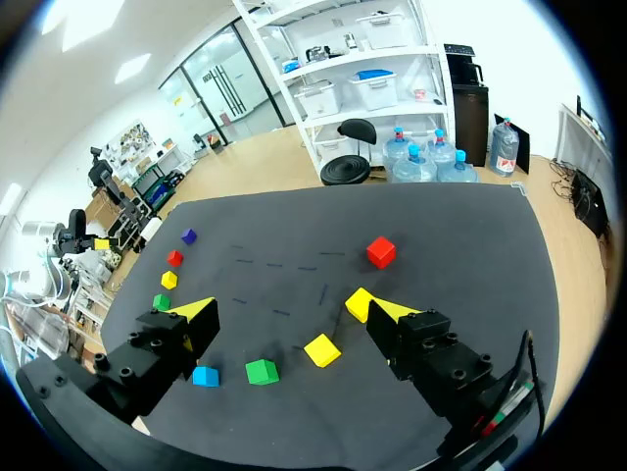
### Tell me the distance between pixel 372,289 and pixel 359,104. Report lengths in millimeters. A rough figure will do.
1477 mm.

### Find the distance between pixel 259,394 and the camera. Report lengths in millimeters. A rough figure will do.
217 mm.

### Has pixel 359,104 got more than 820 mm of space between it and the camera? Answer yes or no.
Yes.

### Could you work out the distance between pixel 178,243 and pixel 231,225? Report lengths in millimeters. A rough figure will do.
221 mm.

